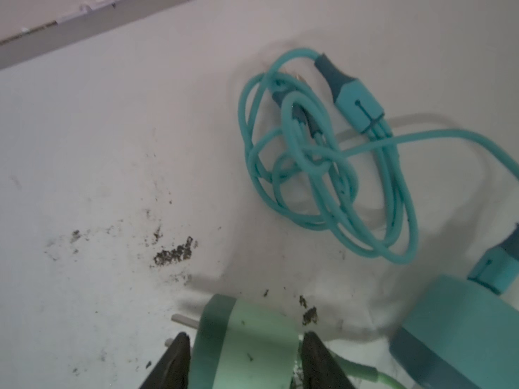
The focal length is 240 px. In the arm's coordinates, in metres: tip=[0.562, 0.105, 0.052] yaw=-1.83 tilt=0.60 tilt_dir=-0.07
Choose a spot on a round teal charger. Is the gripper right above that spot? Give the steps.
Round teal charger: pixel (474, 352)
Where the gripper would land: (247, 333)
Error right in the picture ≈ 0.090 m
Error up in the picture ≈ -0.003 m
Picture right, in the arm's axes = (cos(yaw), sin(yaw)) = (cos(-1.83), sin(-1.83)) = (-0.256, -0.967)
Picture up, in the arm's axes = (-sin(yaw), cos(yaw)) = (0.967, -0.256)
Move = error right × picture right + error up × picture up = 0.090 × (-0.256, -0.967) + (-0.003) × (0.967, -0.256) = (-0.026, -0.086) m
New position = tip + move = (0.562, 0.105) + (-0.026, -0.086) = (0.536, 0.019) m
Distance to move = √((-0.026)² + (-0.086)²) = 0.090 m
Lined up (within 0.02 m)? 0.090 ≥ 0.02, so no
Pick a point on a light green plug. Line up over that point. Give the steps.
Light green plug: pixel (245, 352)
Where the gripper would land: (247, 333)
Error right in the picture ≈ -0.001 m
Error up in the picture ≈ -0.008 m
Picture right, in the arm's axes = (cos(yaw), sin(yaw)) = (cos(-1.83), sin(-1.83)) = (-0.256, -0.967)
Picture up, in the arm's axes = (-sin(yaw), cos(yaw)) = (0.967, -0.256)
Move = error right × picture right + error up × picture up = -0.001 × (-0.256, -0.967) + (-0.008) × (0.967, -0.256) = (-0.007, 0.003) m
New position = tip + move = (0.562, 0.105) + (-0.007, 0.003) = (0.555, 0.108) m
Distance to move = √((-0.007)² + 0.003²) = 0.008 m
Lined up already (within 0.02 m)? 0.008 < 0.02, so yes
